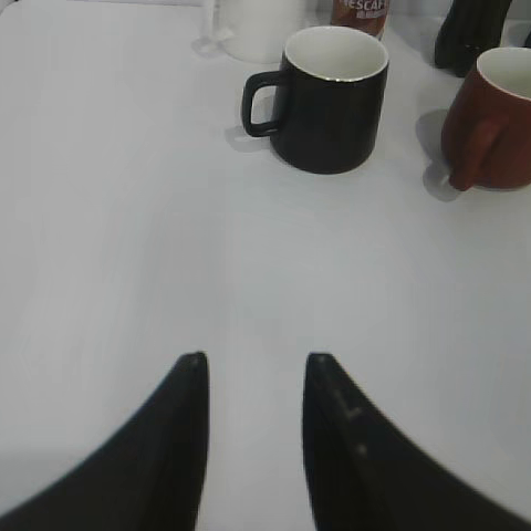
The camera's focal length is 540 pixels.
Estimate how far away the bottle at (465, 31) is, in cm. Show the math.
Real span ≈ 5.7 cm
Edge pixels: (443, 24), (499, 43)
Span in pixels = sqrt((499 - 443)^2 + (43 - 24)^2) = 59 px
Distance = focal length * real span / span in pixels = 540 * 5.7 / 59 = 52.2 cm
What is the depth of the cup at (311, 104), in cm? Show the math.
Real span ≈ 11.2 cm
Edge pixels: (299, 167), (327, 27)
Span in pixels = sqrt((327 - 299)^2 + (167 - 27)^2) = 143 px
Distance = focal length * real span / span in pixels = 540 * 11.2 / 143 = 42.3 cm
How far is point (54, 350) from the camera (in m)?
0.33
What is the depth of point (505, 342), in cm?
34.3
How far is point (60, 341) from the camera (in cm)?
33.2
